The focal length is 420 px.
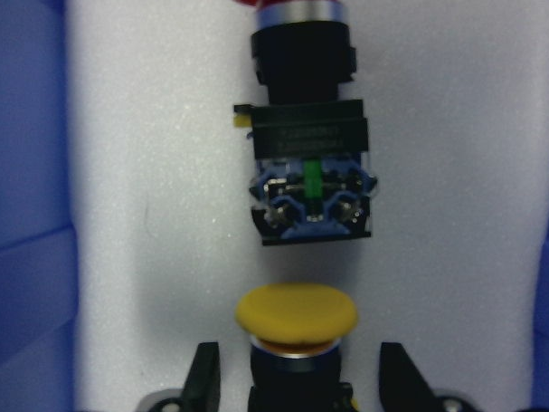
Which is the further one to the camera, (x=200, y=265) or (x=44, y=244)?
(x=200, y=265)

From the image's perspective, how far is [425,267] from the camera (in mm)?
154

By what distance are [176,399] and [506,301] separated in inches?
4.77

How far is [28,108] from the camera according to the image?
4.94 inches

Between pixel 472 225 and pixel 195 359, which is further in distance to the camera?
pixel 472 225

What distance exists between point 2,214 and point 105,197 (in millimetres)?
38

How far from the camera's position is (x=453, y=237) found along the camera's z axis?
0.500 feet

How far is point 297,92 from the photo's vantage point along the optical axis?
0.118 metres

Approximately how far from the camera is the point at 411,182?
0.150 meters

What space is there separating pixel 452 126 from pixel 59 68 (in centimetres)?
13.6

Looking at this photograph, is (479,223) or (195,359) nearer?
(195,359)

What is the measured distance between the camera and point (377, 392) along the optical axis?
0.521ft

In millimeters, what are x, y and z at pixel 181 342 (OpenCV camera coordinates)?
(-35, 51, 156)

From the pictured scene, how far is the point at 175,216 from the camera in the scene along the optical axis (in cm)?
15.1

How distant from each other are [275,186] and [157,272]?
6.1 cm

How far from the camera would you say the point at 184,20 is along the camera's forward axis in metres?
0.143

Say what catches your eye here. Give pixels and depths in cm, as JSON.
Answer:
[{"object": "yellow button", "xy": [295, 315], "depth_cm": 12.7}]

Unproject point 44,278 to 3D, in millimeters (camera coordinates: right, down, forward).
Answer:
(-73, 23, 133)
